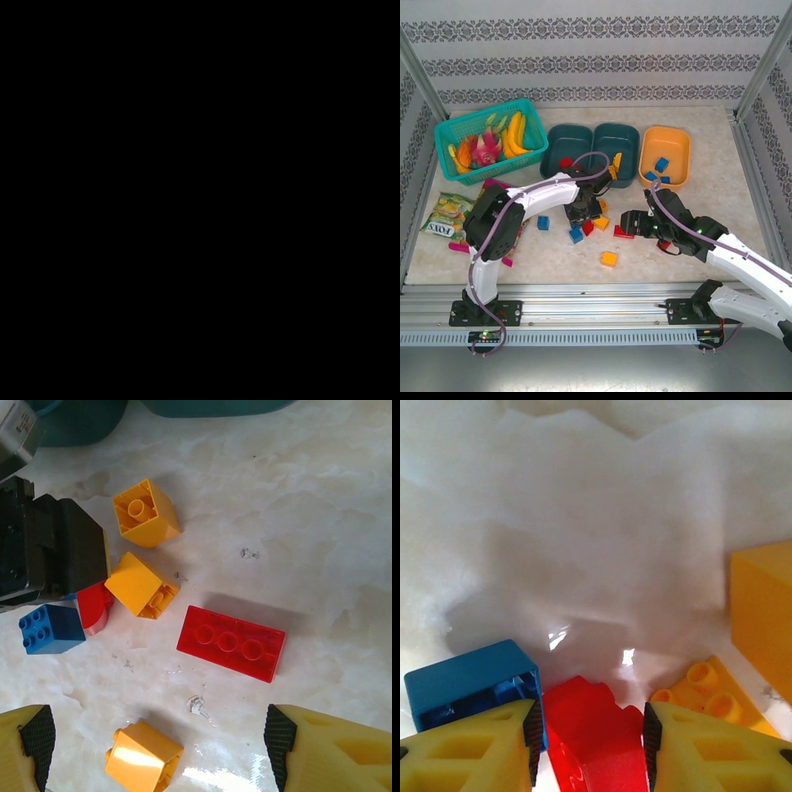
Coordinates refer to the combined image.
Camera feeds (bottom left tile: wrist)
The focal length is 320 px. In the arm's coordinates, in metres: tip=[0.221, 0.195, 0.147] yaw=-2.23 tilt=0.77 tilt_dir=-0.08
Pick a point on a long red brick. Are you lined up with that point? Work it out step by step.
Long red brick: pixel (230, 643)
Where the gripper would land if it went straight down: (255, 682)
Offset right in the picture ~ -0.010 m
Offset up in the picture ~ 0.025 m
Picture right, in the arm's axes = (cos(yaw), sin(yaw)) = (cos(-2.23), sin(-2.23)) = (-0.612, -0.790)
Picture up, in the arm's axes = (-sin(yaw), cos(yaw)) = (0.790, -0.612)
Move = offset right * picture right + offset up * picture up = -0.010 * (-0.612, -0.790) + 0.025 * (0.790, -0.612) = (0.026, -0.007) m
Target = tip + move = (0.221, 0.195) + (0.026, -0.007) = (0.247, 0.188) m
Distance to move = sqrt(0.026**2 + (-0.007)**2) = 0.027 m
Lined up (within 0.02 m)? 0.027 >= 0.02, so no
